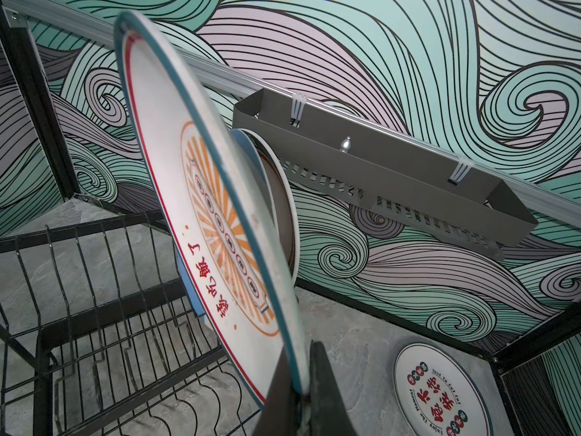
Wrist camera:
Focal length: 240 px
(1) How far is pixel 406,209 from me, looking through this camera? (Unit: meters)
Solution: 0.304
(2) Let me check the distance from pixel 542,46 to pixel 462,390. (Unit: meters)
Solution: 0.590
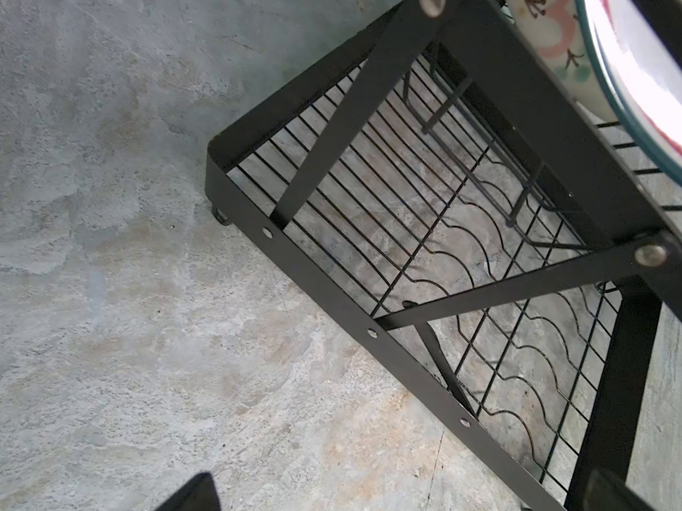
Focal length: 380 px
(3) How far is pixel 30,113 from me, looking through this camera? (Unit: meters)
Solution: 0.293
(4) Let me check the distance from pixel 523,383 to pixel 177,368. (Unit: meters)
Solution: 0.315
